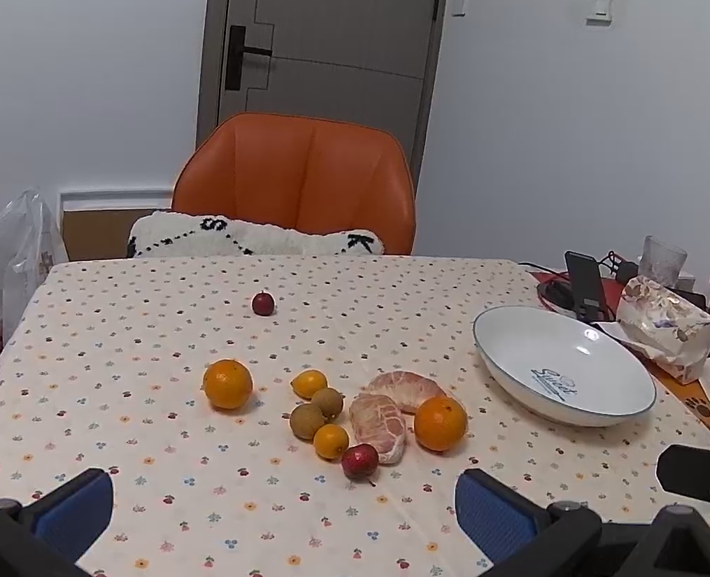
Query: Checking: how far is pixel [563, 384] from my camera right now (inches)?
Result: 20
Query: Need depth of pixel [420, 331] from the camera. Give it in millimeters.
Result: 563
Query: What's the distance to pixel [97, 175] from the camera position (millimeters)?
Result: 1629
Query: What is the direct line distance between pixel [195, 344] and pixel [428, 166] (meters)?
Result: 1.68
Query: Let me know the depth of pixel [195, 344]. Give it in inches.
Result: 18
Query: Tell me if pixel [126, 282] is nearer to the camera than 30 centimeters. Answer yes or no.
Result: No
